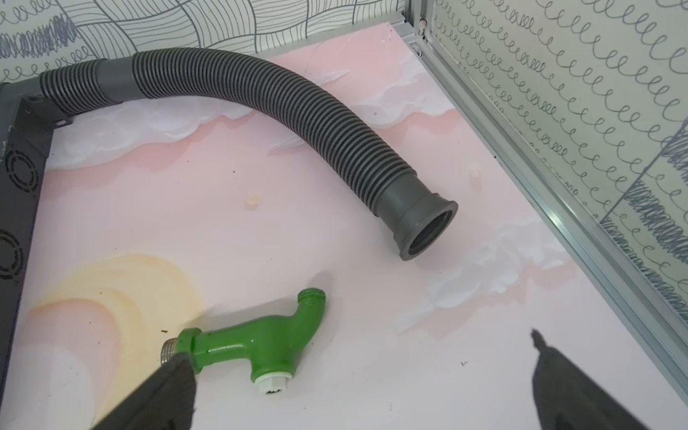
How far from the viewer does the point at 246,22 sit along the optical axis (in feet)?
1.381

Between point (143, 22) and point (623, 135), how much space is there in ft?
1.573

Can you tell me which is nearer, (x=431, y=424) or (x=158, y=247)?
(x=431, y=424)

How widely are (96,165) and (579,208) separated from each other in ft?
1.577

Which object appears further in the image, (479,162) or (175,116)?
(175,116)

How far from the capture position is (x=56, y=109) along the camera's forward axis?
374 mm

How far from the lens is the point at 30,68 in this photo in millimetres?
384

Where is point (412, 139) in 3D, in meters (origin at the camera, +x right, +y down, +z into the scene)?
(0.068, -0.071, 0.345)

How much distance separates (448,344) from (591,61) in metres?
0.240

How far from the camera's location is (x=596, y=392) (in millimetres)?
79

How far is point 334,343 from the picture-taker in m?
0.263

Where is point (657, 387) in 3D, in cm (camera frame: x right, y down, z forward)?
(20.0, 10.0, 23.2)

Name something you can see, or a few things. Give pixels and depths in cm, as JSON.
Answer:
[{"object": "green fitting", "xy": [258, 341], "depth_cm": 24.4}]

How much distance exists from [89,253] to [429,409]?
28.7 cm

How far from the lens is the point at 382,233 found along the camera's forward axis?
0.299 m

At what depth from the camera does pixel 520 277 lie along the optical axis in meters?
0.272

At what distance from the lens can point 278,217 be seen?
1.035 ft

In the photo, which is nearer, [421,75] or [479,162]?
[479,162]
